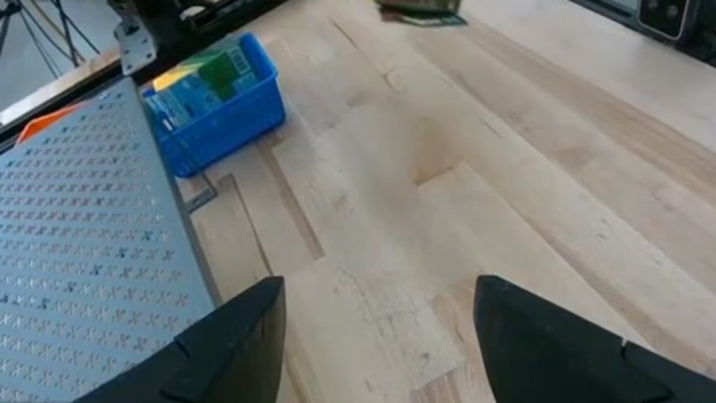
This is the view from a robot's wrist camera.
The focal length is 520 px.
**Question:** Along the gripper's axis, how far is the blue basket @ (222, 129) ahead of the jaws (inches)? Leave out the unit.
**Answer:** 15.5

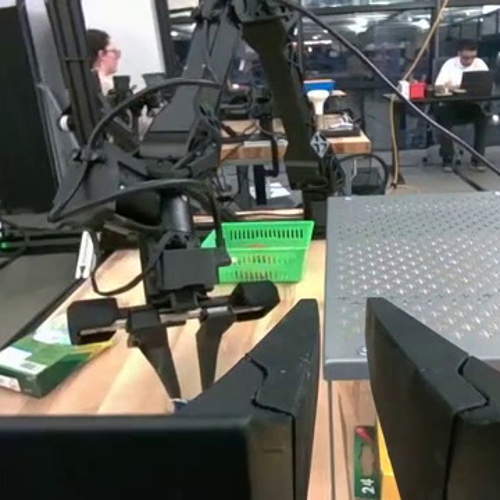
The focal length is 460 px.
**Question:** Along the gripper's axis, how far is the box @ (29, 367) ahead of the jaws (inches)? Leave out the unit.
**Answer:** 10.5

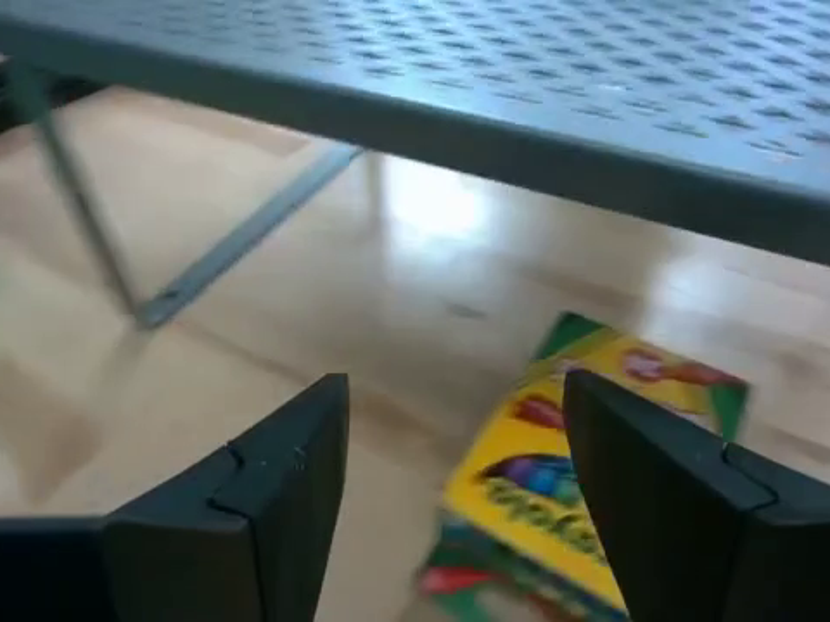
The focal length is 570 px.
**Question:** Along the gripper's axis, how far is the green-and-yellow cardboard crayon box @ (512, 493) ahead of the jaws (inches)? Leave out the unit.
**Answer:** 1.7

